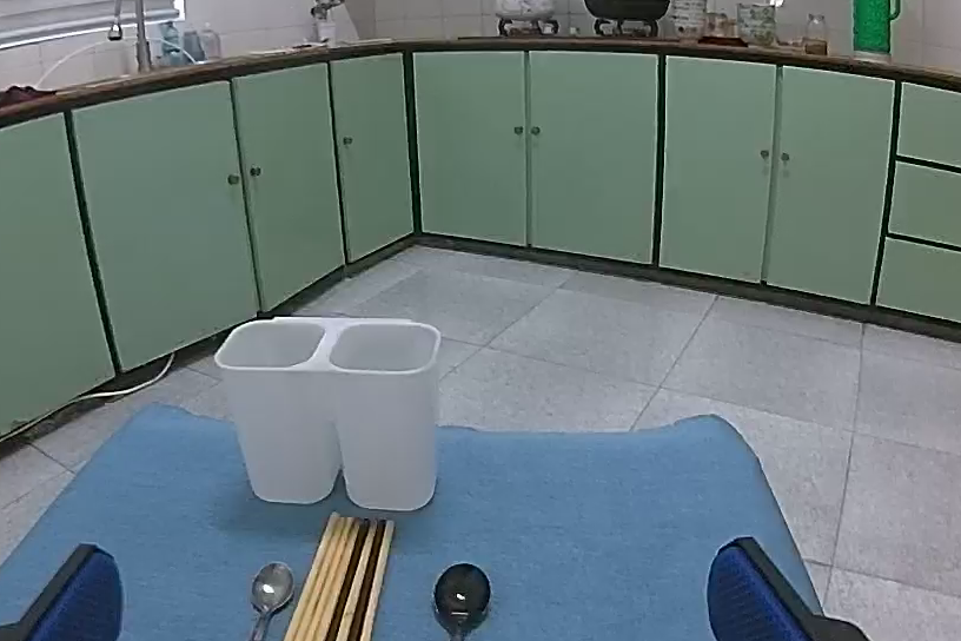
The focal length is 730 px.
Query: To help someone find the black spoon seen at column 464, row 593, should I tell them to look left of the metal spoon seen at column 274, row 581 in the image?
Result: no
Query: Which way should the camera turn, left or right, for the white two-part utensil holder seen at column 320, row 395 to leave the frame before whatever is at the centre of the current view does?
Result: right
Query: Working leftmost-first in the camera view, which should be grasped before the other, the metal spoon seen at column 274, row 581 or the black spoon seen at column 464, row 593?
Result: the metal spoon
